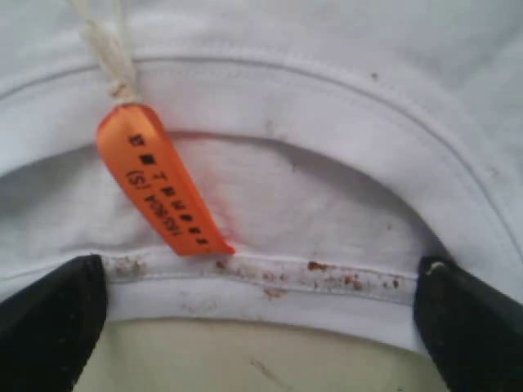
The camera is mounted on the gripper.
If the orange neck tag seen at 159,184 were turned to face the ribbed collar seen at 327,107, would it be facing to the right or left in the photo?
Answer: Right.
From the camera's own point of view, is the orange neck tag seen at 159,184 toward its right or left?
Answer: Left.
